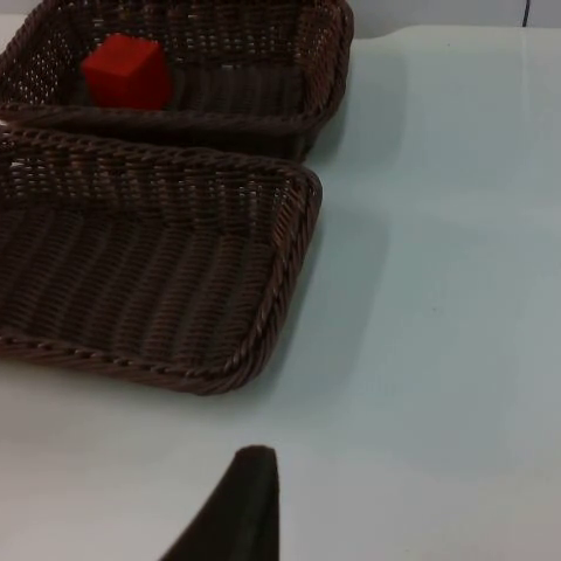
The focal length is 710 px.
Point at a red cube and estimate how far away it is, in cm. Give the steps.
Position in the image: (126, 73)
Endpoints: (83, 71), (168, 71)
Size in pixels = 168 - 83 = 85 px
Real size ≈ 7.0 cm
Distance = focal length * real size / size in pixels = 710 * 7.0 / 85 = 58.5 cm
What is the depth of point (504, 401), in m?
0.440
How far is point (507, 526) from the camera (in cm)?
39.0
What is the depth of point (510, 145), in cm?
59.8
